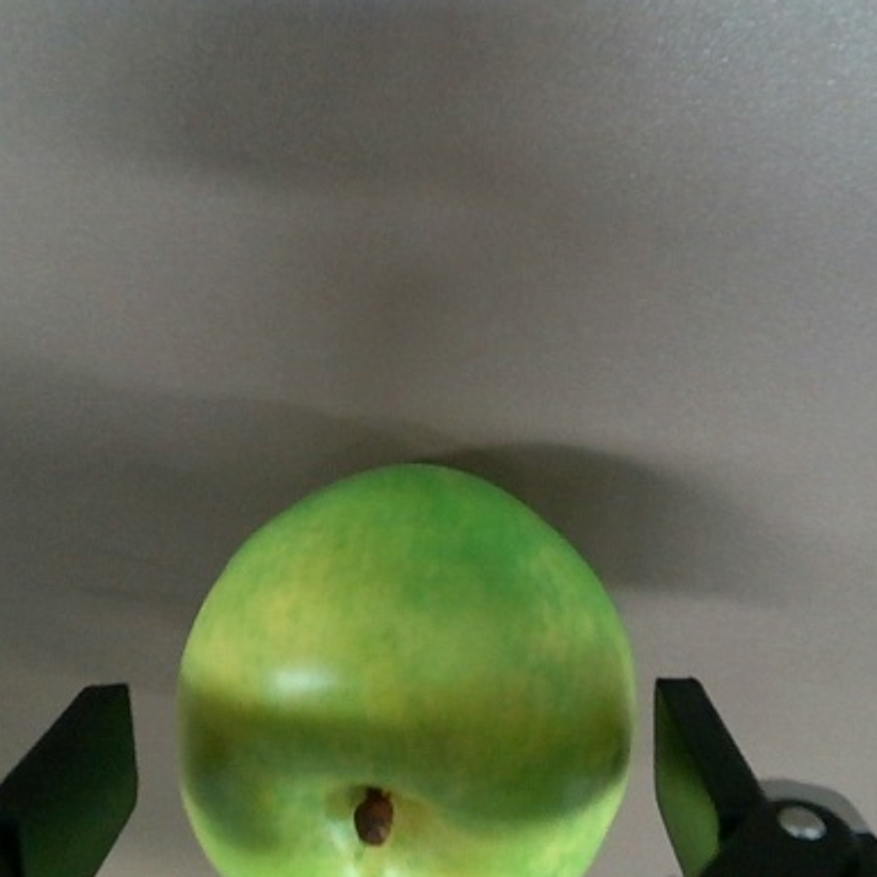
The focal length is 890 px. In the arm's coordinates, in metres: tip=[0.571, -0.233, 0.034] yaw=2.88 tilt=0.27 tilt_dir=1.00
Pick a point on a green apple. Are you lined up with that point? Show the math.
Green apple: at (409, 679)
Spot straight below the gripper: (394, 697)
Gap right in the picture ≈ 0.006 m
Gap up in the picture ≈ 0.023 m
Picture right, in the arm's axes = (cos(yaw), sin(yaw)) = (cos(2.88), sin(2.88)) = (-0.966, 0.259)
Picture up, in the arm's axes = (-sin(yaw), cos(yaw)) = (-0.259, -0.966)
Move = gap right × picture right + gap up × picture up = 0.006 × (-0.966, 0.259) + 0.023 × (-0.259, -0.966) = (-0.012, -0.021) m
Goal = tip + move = (0.571, -0.233) + (-0.012, -0.021) = (0.559, -0.254) m
Length of the move = √((-0.012)² + (-0.021)²) = 0.024 m
Lined up (within 0.02 m)? 0.024 ≥ 0.02, so no
